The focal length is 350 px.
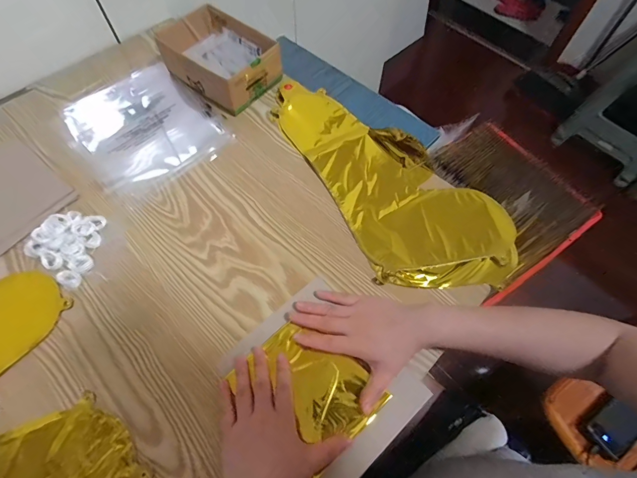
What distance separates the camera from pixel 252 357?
0.411m

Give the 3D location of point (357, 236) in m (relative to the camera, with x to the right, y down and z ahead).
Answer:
(0.055, -0.004, 0.492)

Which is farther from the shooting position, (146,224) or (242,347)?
(146,224)

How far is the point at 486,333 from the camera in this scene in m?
0.384

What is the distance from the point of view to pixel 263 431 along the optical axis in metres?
0.361

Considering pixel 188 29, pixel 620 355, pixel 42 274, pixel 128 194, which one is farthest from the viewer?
pixel 188 29

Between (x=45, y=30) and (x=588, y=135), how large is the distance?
207.3 centimetres

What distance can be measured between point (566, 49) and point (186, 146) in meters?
2.049

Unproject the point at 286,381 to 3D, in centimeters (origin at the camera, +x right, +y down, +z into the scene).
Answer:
(-3.6, 16.1, 39.4)

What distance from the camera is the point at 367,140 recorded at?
57.2 centimetres

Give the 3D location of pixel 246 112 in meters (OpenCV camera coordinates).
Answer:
(-0.127, -0.223, 0.612)

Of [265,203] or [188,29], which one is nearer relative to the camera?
[265,203]

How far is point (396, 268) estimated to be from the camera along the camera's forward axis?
0.471 m

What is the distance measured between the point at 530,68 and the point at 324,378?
235.2 cm

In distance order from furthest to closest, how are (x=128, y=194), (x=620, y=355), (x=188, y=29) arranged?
1. (x=188, y=29)
2. (x=128, y=194)
3. (x=620, y=355)

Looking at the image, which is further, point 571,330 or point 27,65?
point 27,65

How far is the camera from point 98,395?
1.297ft

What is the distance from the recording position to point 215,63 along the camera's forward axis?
0.637m

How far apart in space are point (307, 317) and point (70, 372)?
283 mm

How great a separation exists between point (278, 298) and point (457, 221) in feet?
0.906

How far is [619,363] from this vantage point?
0.345 m

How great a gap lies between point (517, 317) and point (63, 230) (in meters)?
0.584

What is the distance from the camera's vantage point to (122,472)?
360 mm
